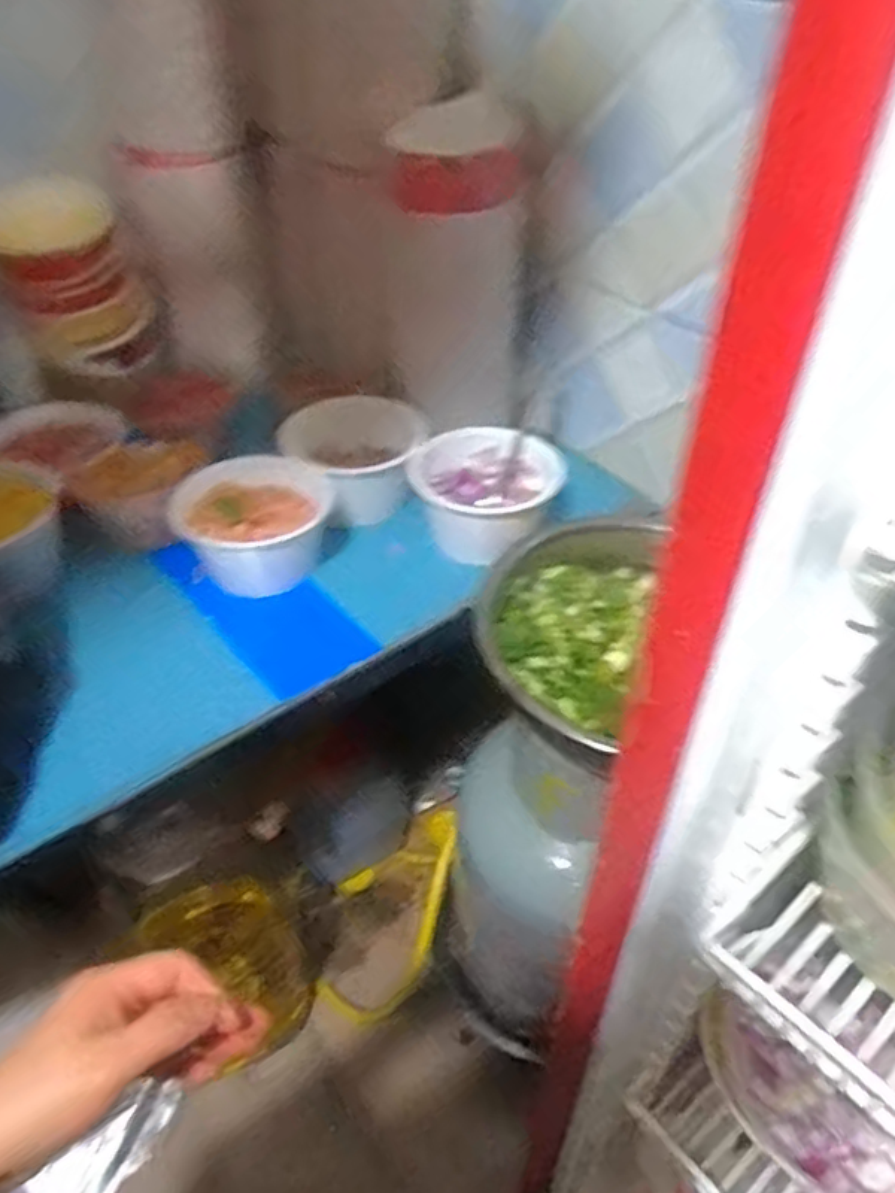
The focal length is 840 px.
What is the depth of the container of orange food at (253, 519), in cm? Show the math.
Edges: (167, 509), (334, 509)
Real size ≈ 19.0 cm
Size in pixels = 334 - 167 = 167 px
Depth = focal length * real size / size in pixels = 840 * 19.0 / 167 = 95.6 cm
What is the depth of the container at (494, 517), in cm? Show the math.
Edges: (407, 477), (568, 477)
Real size ≈ 19.3 cm
Size in pixels = 568 - 407 = 161 px
Depth = focal length * real size / size in pixels = 840 * 19.3 / 161 = 100.7 cm
